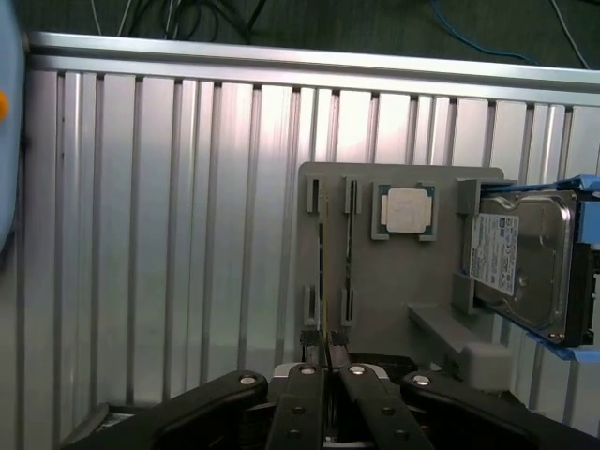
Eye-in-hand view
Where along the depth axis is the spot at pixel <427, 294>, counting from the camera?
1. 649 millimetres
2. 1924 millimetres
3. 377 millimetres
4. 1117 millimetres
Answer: 3
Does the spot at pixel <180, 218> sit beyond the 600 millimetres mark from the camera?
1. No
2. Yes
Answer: 1
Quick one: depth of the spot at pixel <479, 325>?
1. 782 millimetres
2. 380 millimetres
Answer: 2
